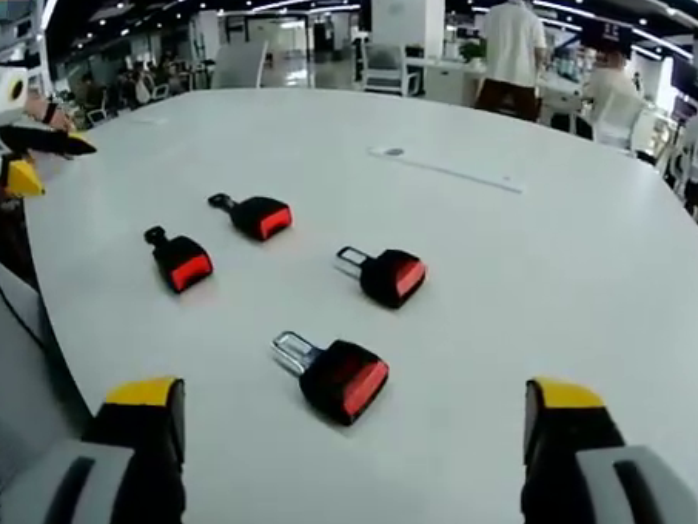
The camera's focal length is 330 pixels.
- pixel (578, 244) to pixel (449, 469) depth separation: 0.189 metres.
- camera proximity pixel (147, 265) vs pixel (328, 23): Pixel (147, 265).
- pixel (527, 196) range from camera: 0.466 metres.
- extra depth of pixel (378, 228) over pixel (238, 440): 0.200 metres.
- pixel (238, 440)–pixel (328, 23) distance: 6.725 metres.
